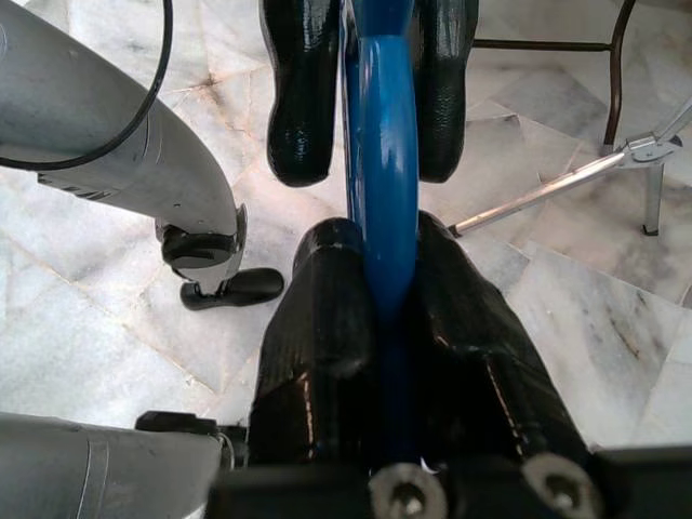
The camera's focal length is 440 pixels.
proximity winner pixel [371, 199] vs pixel [28, 103]:
pixel [371, 199]
measured depth of pixel [420, 262] (cm):
6.9
larger camera distance pixel [242, 111] or pixel [65, 435]:
pixel [242, 111]
pixel [109, 24] depth value (cm):
100.6
